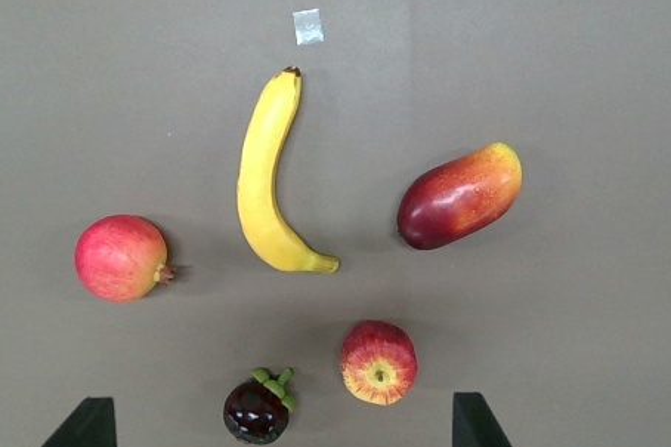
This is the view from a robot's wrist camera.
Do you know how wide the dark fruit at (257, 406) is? approx. 6.4 centimeters
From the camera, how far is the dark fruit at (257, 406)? approx. 51.6 centimeters
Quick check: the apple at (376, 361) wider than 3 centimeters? yes
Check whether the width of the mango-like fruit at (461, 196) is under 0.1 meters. yes
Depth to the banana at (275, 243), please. approx. 51.3 centimeters
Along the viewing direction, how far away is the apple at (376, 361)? approx. 49.9 centimeters
